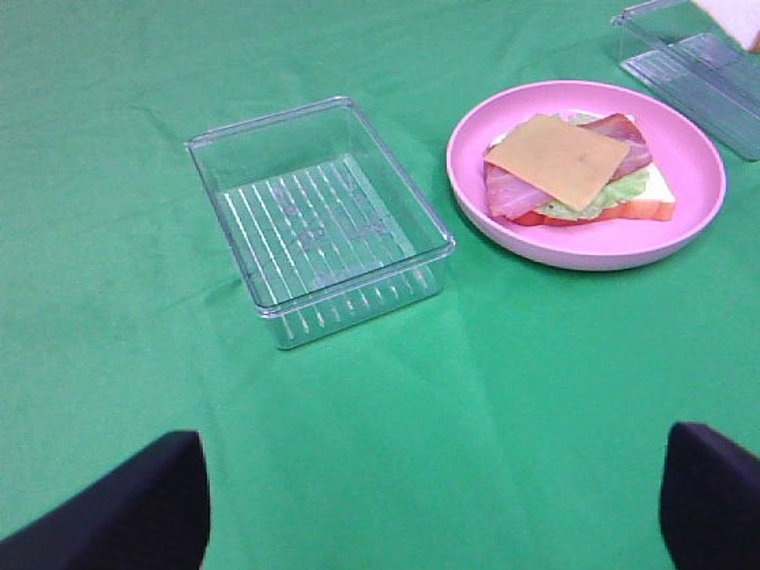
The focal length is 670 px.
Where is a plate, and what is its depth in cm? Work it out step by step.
Location: (619, 244)
Endpoints: (448, 175), (725, 175)
Span in pixels = 725 − 448 = 277 px
Actual span ≈ 20.8 cm
Depth = focal length × actual span ÷ span in pixels = 670 × 20.8 ÷ 277 = 50.3 cm
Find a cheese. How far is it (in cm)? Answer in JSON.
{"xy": [567, 160], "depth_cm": 51.9}
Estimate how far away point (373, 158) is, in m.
0.52
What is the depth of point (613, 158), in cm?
51.9
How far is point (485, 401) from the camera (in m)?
0.41
